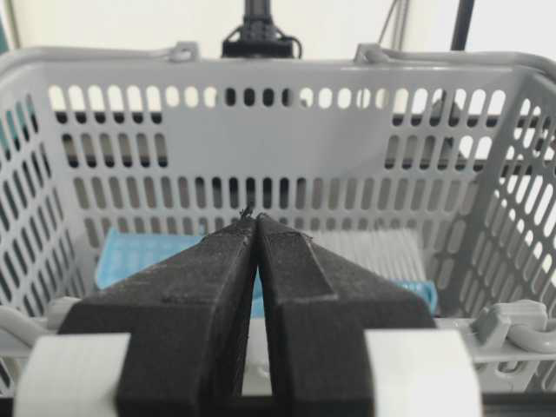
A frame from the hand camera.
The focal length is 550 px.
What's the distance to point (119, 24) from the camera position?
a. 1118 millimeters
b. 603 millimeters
a
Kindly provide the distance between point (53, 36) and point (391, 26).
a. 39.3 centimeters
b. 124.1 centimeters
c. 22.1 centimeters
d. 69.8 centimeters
d
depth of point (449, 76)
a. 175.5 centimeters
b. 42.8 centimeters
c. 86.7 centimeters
b
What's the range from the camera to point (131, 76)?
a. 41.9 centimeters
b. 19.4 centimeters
a
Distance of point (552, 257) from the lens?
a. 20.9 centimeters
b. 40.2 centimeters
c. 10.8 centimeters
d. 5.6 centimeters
b
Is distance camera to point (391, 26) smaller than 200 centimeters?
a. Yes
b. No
a
